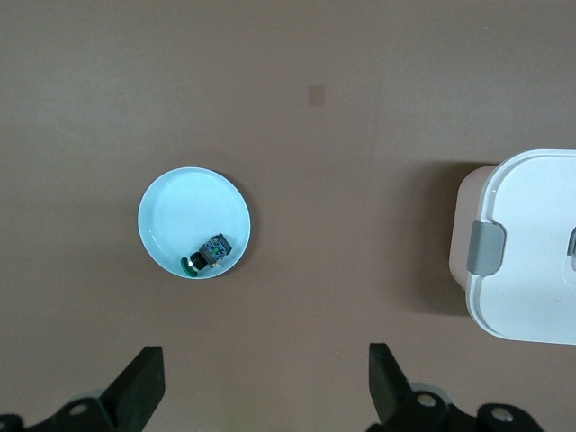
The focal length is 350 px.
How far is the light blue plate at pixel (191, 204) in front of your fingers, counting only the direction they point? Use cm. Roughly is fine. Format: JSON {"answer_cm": 41}
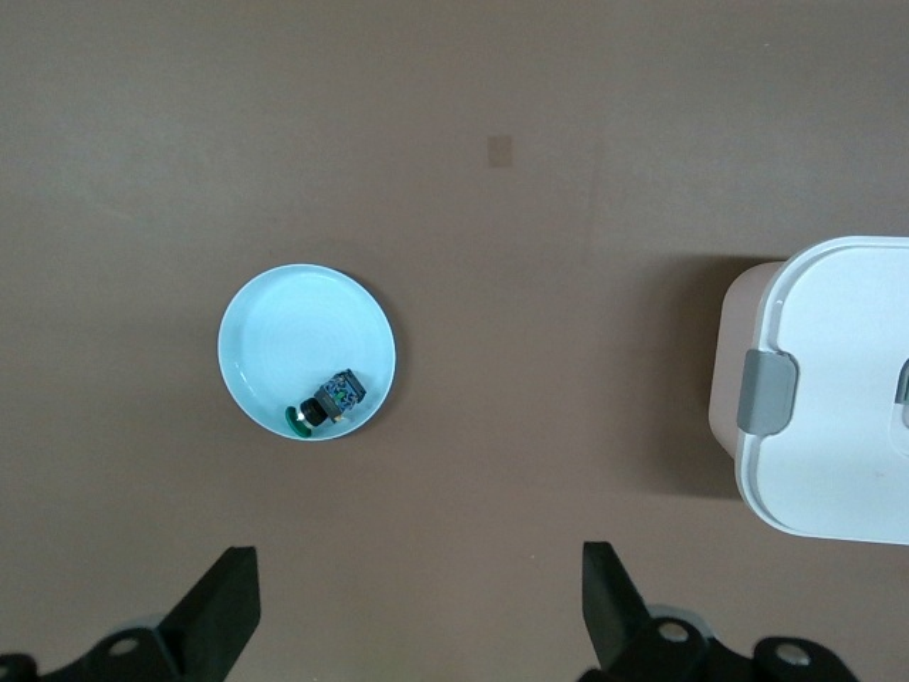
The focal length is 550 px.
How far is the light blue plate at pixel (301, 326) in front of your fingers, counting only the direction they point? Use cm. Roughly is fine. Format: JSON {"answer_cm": 41}
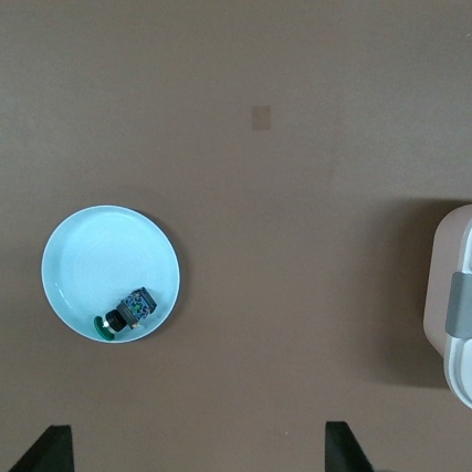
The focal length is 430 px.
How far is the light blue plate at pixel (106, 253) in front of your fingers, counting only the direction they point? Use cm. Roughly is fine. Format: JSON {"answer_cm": 41}
